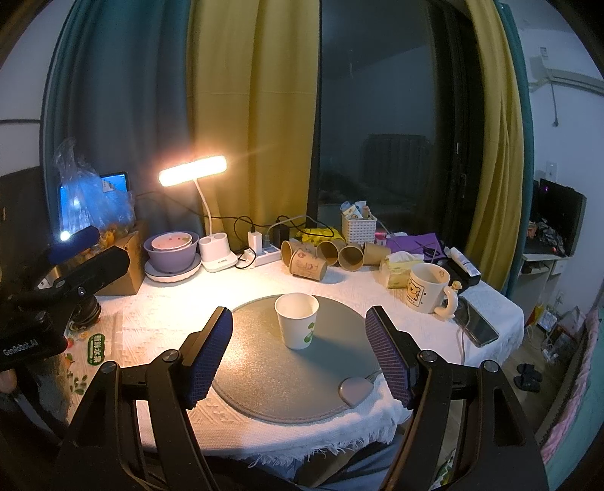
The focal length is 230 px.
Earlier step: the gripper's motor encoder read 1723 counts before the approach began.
Which is nearer to us in this shot, the cup at (296,320) or the cartoon mug at (429,287)?
It's the cup.

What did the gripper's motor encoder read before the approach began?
1723 counts

which one closer to camera, the point at (483,197) or the point at (349,278)?
I'd say the point at (349,278).

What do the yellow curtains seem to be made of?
Fabric

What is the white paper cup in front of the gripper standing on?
The white paper cup is standing on a round grey mat.

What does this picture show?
A two-fingered gripper reaches over a cloth-covered table holding cups, a mug, bowls and a lit desk lamp, with curtains and a dark window behind.

